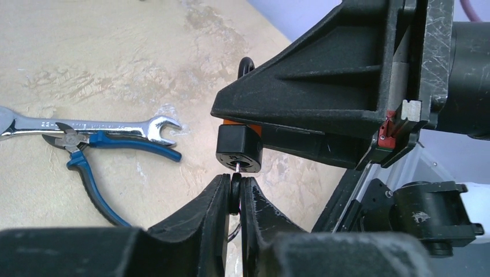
Measured from the fingertips, the pliers is 238 mm away.
Looking down the gripper's axis, the fingertips are behind the wrench by 119 mm.
To line up with the wrench, the gripper must shift left.
